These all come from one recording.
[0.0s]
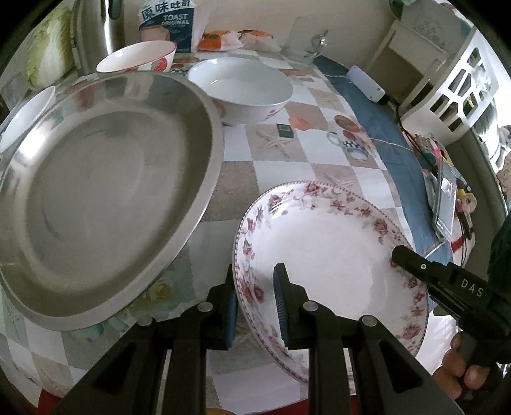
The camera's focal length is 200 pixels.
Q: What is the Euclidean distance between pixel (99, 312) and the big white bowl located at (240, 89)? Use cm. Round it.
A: 25
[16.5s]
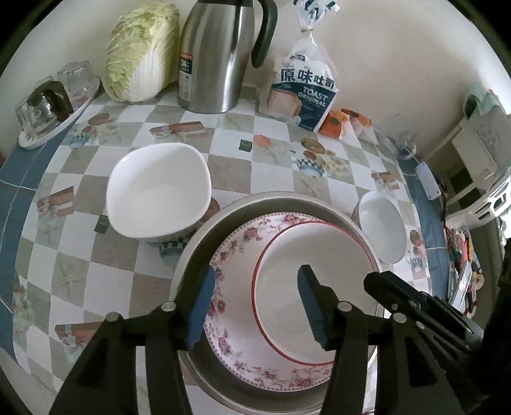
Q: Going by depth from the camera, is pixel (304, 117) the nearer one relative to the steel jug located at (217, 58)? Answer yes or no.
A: no
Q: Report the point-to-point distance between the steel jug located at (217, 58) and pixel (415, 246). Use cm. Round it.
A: 53
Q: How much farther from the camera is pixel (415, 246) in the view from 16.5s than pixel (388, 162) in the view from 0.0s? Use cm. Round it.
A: 6
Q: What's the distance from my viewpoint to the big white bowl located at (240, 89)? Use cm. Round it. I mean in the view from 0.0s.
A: 20
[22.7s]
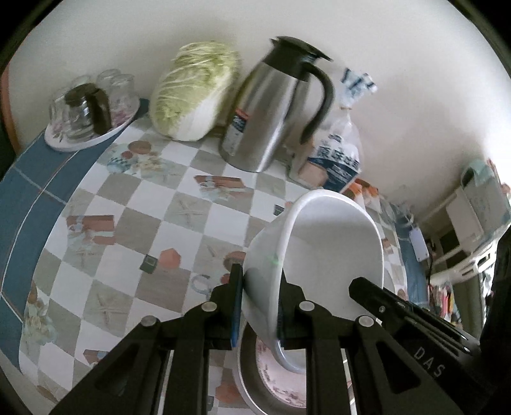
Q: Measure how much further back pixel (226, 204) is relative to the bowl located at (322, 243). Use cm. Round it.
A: 18
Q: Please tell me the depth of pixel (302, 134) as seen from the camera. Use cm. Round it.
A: 30
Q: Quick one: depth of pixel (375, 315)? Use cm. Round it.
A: 11
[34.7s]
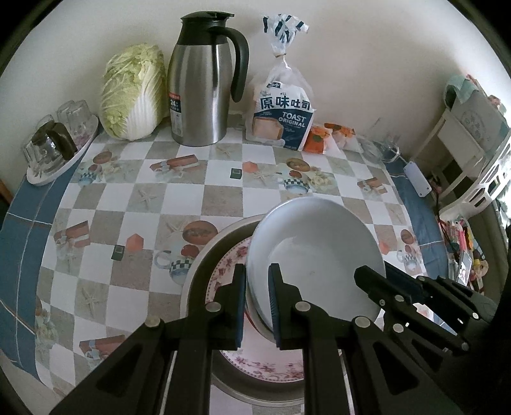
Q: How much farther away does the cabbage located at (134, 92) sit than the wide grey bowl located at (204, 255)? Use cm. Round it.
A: 4
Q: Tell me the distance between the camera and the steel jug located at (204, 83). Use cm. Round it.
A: 27
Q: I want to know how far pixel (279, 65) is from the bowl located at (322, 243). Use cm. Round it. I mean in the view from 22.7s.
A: 28
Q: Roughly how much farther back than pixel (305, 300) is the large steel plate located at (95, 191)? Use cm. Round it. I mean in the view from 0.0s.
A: 3
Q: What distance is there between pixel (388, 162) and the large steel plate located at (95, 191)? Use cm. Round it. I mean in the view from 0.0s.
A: 39
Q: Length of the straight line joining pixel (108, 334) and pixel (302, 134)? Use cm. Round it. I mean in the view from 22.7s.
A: 41
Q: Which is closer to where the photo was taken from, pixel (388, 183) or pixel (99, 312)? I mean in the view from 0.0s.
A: pixel (99, 312)
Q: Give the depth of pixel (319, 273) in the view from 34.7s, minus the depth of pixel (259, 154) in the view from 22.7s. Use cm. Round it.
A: -21
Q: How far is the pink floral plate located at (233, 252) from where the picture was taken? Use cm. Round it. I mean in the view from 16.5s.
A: 18
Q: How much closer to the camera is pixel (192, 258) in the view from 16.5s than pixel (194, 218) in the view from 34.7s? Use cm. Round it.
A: 14
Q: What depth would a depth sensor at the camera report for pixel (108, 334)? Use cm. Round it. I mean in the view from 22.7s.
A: 16
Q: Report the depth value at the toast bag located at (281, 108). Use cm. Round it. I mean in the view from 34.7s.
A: 32
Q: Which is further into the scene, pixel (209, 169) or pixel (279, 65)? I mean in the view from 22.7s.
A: pixel (209, 169)
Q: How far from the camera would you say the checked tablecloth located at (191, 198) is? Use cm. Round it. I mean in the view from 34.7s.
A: 31
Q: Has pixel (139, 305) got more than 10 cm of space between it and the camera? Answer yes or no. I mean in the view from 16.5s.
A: yes
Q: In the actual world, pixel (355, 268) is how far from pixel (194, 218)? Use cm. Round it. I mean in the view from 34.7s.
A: 23
